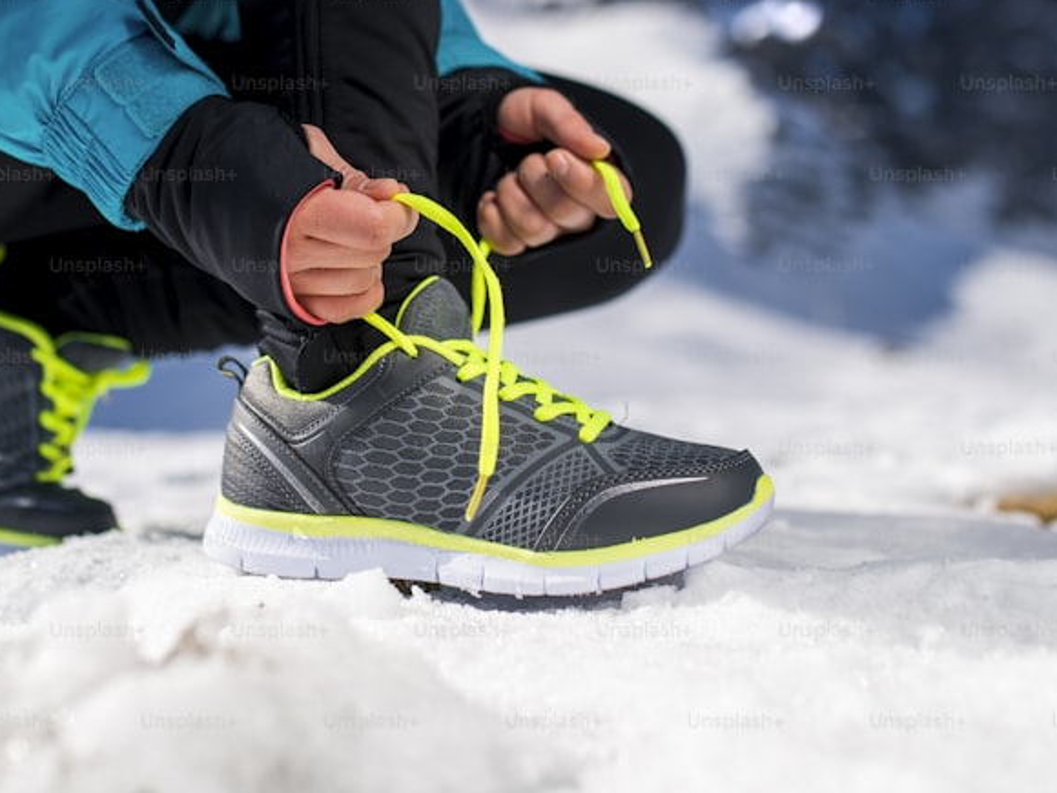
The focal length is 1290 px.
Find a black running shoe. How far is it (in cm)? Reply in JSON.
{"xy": [467, 469], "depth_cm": 61.9}
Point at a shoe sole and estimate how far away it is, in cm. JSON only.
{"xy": [461, 553], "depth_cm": 60.7}
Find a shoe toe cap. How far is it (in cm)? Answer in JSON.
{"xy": [662, 504], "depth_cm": 60.9}
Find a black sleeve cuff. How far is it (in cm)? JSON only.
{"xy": [228, 194], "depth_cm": 55.0}
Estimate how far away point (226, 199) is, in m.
0.55
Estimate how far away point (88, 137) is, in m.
0.59
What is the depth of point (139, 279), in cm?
89.1
